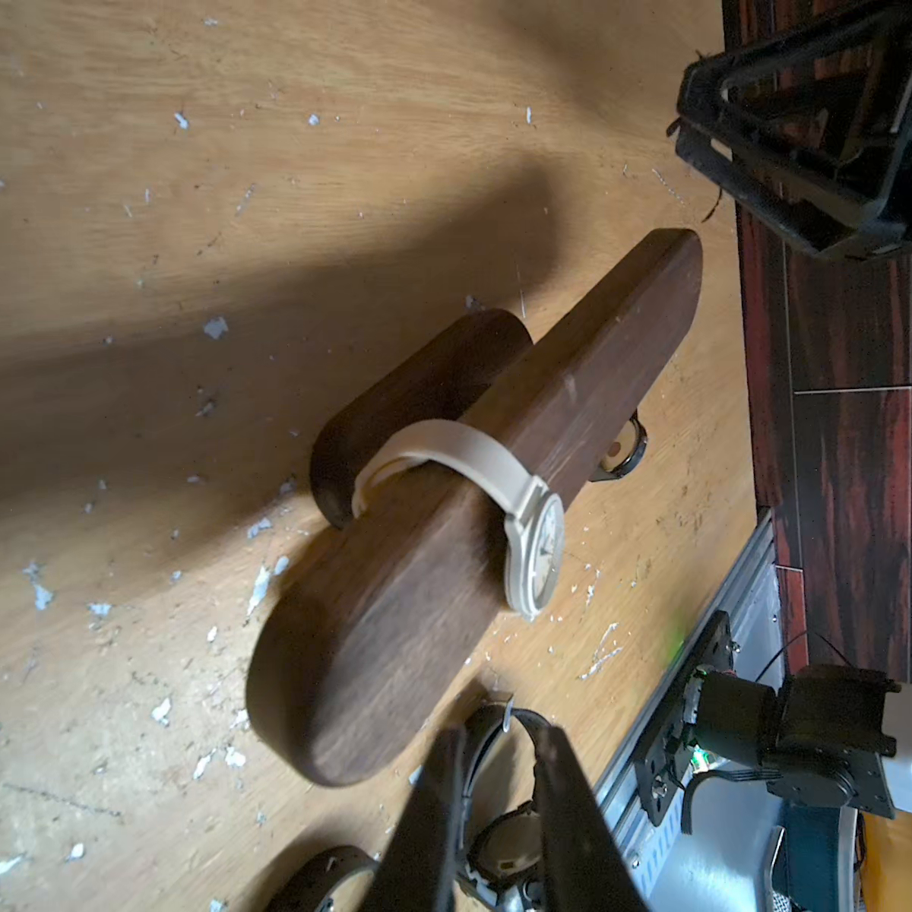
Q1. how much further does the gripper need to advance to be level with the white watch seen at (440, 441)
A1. 57 millimetres.

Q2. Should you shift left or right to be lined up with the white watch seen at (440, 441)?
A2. Left.

